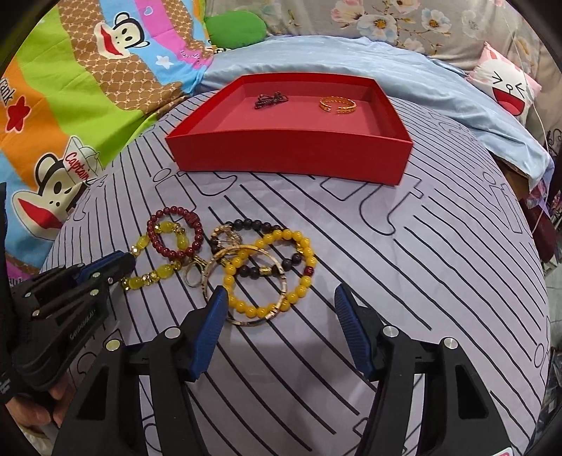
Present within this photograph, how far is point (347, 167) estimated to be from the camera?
0.590 ft

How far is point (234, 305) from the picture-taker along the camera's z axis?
0.439ft

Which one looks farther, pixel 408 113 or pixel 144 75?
pixel 144 75

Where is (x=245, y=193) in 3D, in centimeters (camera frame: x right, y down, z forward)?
(-3.3, -3.9, 19.5)

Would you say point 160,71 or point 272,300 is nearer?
point 272,300

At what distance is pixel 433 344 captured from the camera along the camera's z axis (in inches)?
2.57

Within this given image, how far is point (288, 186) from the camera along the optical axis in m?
0.195

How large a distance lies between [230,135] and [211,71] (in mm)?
473

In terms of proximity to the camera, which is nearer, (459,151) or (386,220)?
(386,220)

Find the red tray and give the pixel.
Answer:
[287, 154]

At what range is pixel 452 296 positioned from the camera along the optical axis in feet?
0.396

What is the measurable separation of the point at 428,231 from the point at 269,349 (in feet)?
0.506

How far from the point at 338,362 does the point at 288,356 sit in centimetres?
3.1

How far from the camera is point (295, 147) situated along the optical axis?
17.3 centimetres

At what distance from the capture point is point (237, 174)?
0.692 ft

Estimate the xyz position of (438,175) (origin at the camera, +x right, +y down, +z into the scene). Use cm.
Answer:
(17.6, -6.9, 19.2)

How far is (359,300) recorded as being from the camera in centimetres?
13.2

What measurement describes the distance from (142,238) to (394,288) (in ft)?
0.702
